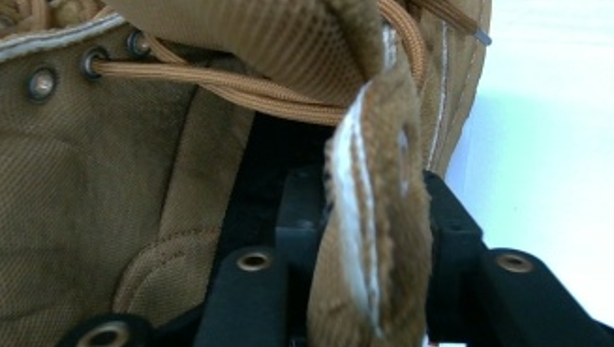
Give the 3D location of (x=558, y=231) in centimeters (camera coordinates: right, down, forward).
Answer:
(20.4, 4.7, 32.1)

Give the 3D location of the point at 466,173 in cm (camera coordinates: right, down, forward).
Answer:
(13.8, 0.0, 34.6)

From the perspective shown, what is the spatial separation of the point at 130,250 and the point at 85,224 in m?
0.03

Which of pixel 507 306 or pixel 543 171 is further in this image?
pixel 543 171

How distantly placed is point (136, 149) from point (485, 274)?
8.9 cm

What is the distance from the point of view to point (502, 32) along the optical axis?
0.35 m

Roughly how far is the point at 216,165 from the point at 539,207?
0.28 meters

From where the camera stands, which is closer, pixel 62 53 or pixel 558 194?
pixel 62 53

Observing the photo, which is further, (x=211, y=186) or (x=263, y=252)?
(x=211, y=186)

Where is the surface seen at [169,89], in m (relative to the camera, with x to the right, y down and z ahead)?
(-0.040, -0.025, 0.122)

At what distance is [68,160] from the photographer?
83 mm

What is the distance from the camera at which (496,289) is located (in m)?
0.06

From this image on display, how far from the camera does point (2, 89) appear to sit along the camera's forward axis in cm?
7.0

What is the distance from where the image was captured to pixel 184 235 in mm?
146

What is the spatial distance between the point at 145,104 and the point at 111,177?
0.02 m

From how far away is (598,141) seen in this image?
32.1 cm

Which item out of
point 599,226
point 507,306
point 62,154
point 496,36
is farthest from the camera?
point 496,36

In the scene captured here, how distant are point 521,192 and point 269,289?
324 millimetres

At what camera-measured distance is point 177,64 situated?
0.09 meters

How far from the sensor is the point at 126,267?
0.363ft

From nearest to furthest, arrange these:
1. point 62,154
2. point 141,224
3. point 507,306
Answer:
point 507,306 → point 62,154 → point 141,224

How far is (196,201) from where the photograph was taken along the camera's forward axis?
0.15 metres
